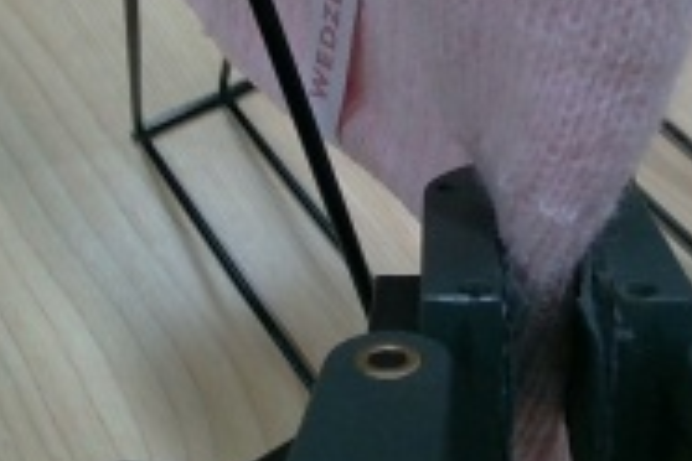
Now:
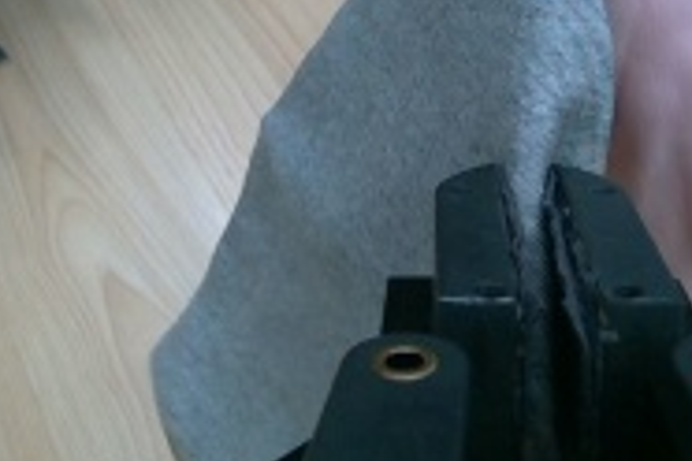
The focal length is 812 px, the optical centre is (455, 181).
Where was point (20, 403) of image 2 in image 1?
out of view
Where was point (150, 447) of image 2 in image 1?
out of view
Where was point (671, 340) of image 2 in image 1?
on the gripper
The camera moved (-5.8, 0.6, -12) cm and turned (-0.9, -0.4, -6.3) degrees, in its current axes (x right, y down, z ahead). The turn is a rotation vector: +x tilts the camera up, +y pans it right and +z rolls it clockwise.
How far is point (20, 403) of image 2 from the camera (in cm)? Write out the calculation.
Match in image 1: out of view, so can't triangulate
Depth by eye ~ 29.3 cm
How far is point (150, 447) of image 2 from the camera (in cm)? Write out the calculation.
Match in image 1: out of view, so can't triangulate
Depth by eye ~ 29.0 cm
